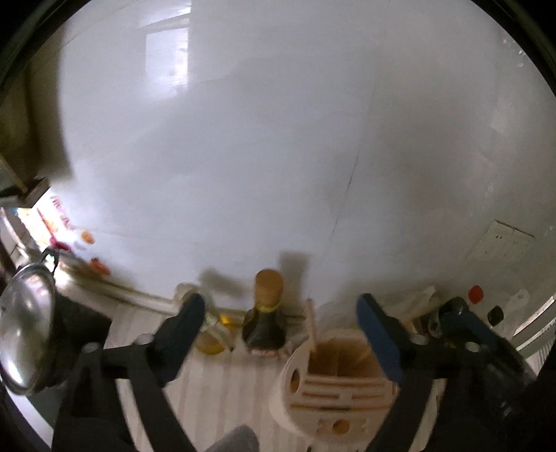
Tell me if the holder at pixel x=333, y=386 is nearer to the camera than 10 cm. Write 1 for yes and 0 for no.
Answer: 0
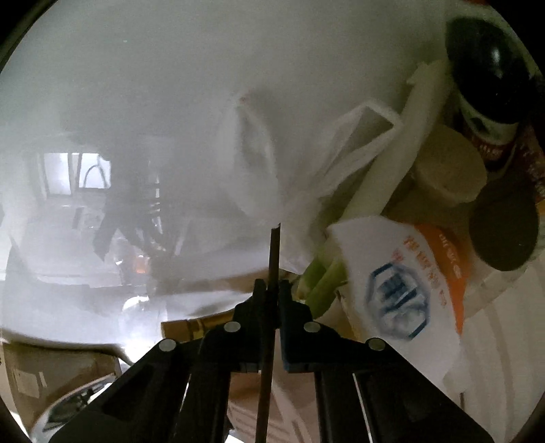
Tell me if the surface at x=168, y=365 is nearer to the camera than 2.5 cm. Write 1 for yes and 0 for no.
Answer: 0
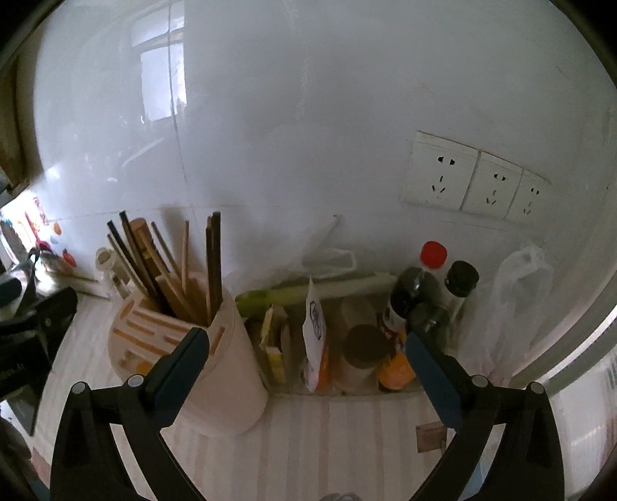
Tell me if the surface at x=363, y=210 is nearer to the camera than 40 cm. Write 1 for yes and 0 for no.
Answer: 1
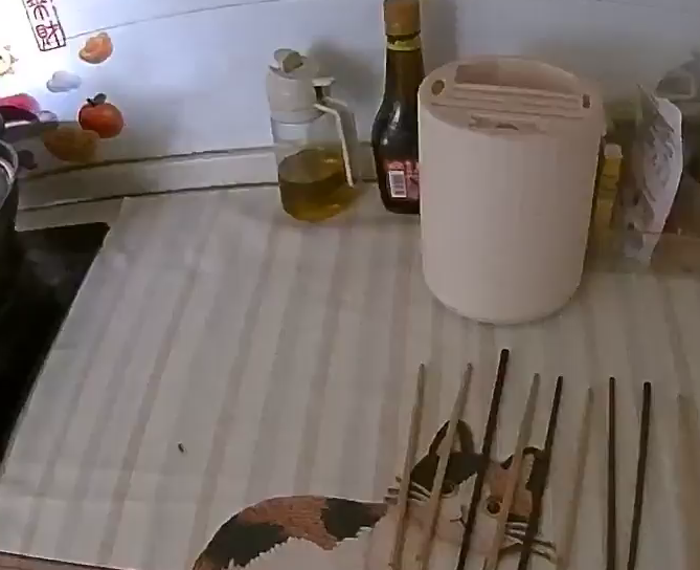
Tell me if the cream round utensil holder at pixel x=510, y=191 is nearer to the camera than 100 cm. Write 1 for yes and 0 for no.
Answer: 1
